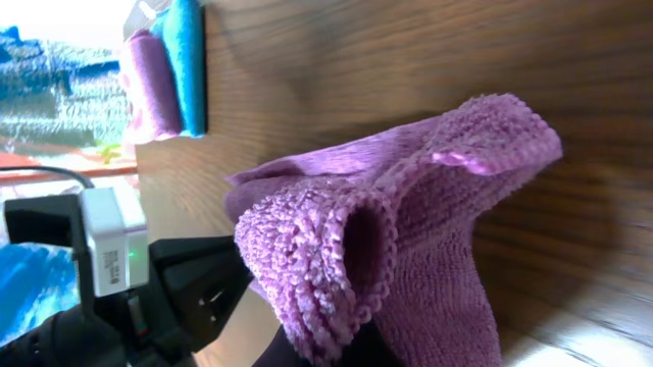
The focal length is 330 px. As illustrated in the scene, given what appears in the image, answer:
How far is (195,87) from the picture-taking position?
34.4 centimetres

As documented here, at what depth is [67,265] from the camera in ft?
3.34

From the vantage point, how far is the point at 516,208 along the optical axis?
0.11m

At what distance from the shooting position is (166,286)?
193mm

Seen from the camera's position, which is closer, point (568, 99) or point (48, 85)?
point (568, 99)

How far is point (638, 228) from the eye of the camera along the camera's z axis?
8.9 centimetres

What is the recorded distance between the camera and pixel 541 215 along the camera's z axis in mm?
108

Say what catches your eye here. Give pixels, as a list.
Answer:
- cloth (409,234)

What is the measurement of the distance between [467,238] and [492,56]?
0.220 feet

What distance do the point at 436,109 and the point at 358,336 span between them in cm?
10.2

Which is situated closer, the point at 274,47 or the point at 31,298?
the point at 274,47

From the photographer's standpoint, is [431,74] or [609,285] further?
[431,74]

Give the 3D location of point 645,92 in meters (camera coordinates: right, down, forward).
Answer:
(0.084, -0.023, 0.085)

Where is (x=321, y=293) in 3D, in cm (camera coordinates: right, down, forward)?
(0.0, 2.3, 6.9)

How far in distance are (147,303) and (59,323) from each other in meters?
0.05

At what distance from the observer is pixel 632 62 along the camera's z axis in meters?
0.09

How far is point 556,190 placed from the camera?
0.10m

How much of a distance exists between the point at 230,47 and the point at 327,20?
0.14 m
